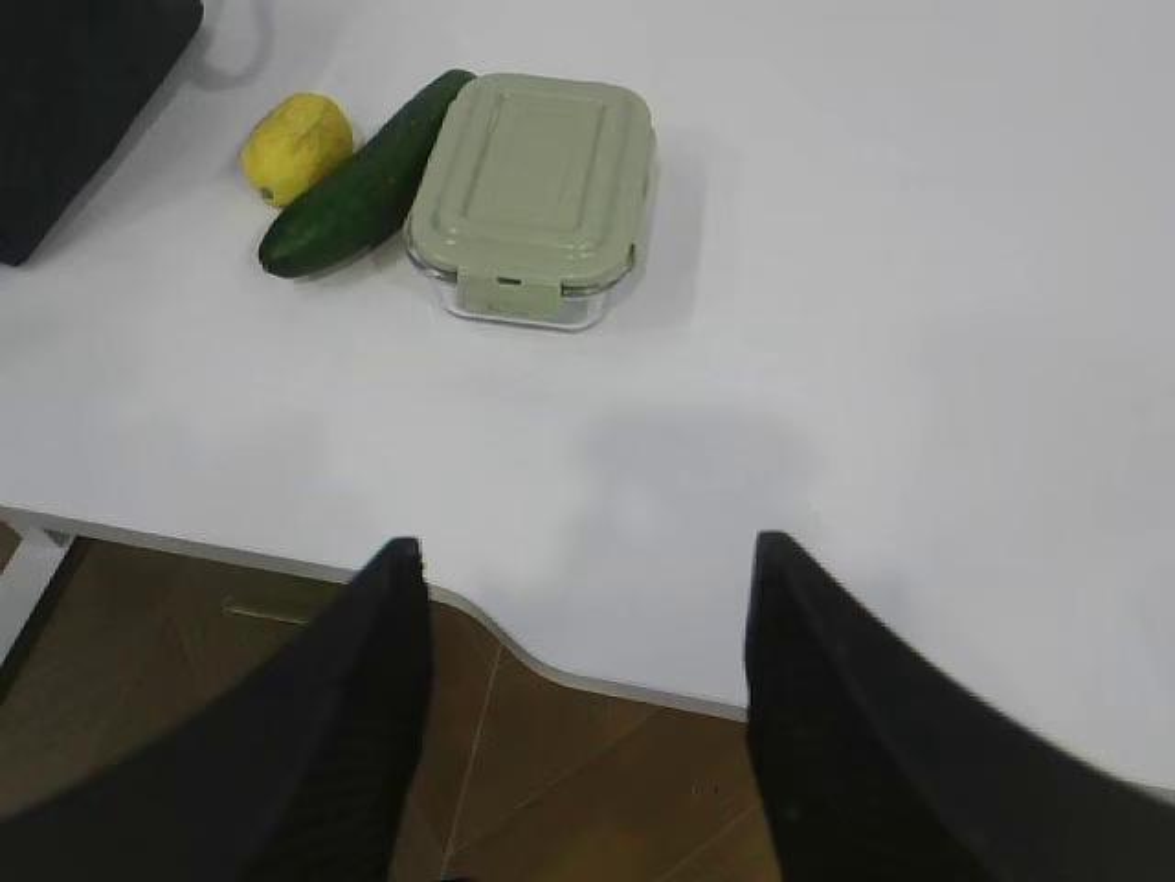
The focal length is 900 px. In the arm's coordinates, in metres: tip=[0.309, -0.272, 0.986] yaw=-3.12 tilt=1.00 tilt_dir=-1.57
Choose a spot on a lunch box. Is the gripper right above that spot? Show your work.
Lunch box: at (533, 192)
Where the gripper would land: (555, 838)
Offset right in the picture ~ -0.011 m
Offset up in the picture ~ 0.263 m
Picture right, in the arm's axes = (cos(yaw), sin(yaw)) = (cos(-3.12), sin(-3.12)) = (-1.000, -0.022)
Picture up, in the arm's axes = (-sin(yaw), cos(yaw)) = (0.022, -1.000)
Move = offset right * picture right + offset up * picture up = -0.011 * (-1.000, -0.022) + 0.263 * (0.022, -1.000) = (0.017, -0.263) m
New position = tip + move = (0.309, -0.272) + (0.017, -0.263) = (0.326, -0.535) m
Distance to move = sqrt(0.017**2 + (-0.263)**2) = 0.264 m
Lined up (within 0.02 m)? 0.264 >= 0.02, so no
